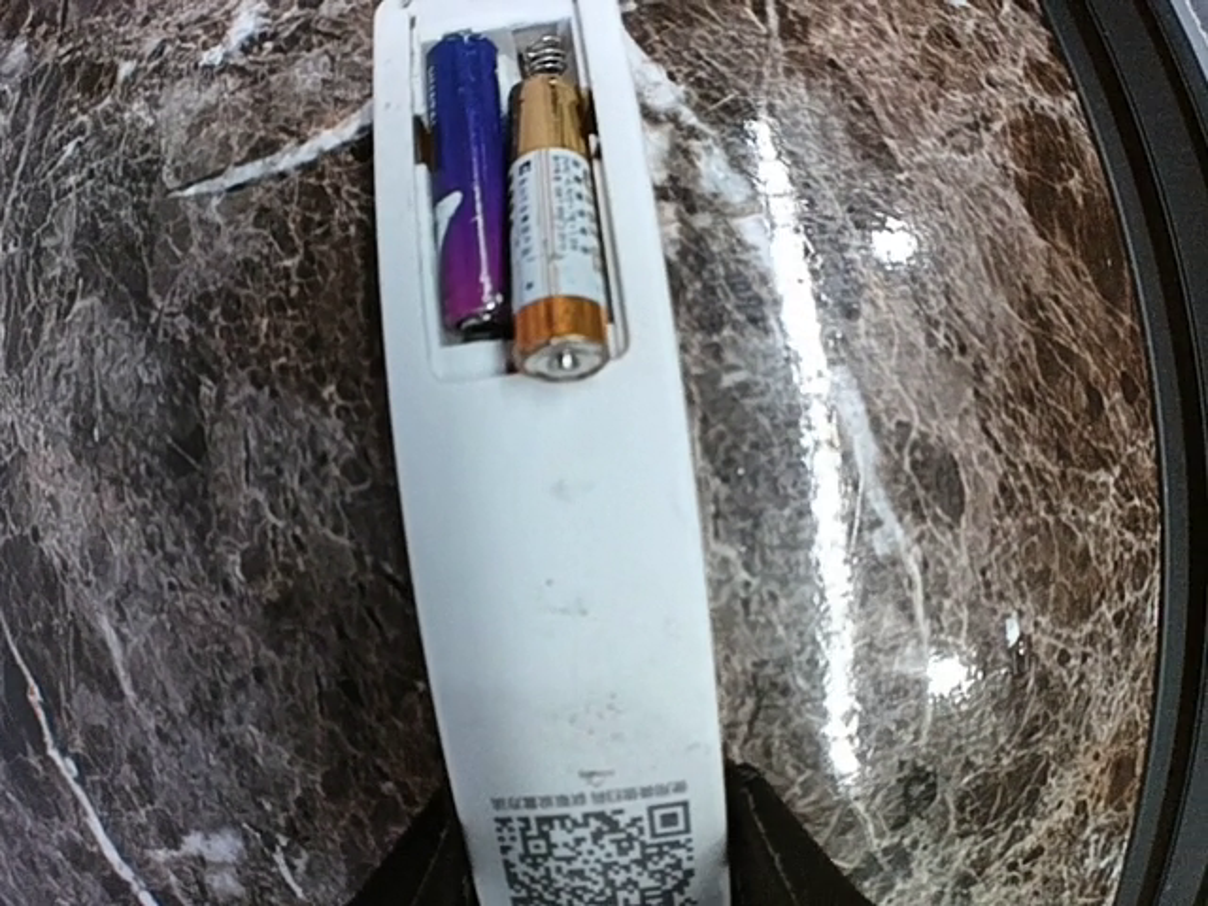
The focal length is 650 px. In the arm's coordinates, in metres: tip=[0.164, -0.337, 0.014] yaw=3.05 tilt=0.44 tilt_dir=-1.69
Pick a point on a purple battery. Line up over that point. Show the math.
Purple battery: pixel (463, 85)
Spot straight below the gripper: (603, 798)
Gap right in the picture ≈ -0.017 m
Gap up in the picture ≈ 0.104 m
Picture right, in the arm's axes = (cos(yaw), sin(yaw)) = (cos(3.05), sin(3.05)) = (-0.996, 0.091)
Picture up, in the arm's axes = (-sin(yaw), cos(yaw)) = (-0.091, -0.996)
Move = gap right × picture right + gap up × picture up = -0.017 × (-0.996, 0.091) + 0.104 × (-0.091, -0.996) = (0.007, -0.105) m
New position = tip + move = (0.164, -0.337) + (0.007, -0.105) = (0.171, -0.442) m
Length of the move = √(0.007² + (-0.105)²) = 0.105 m
Lined up to begin with (within 0.02 m)? 0.105 ≥ 0.02, so no
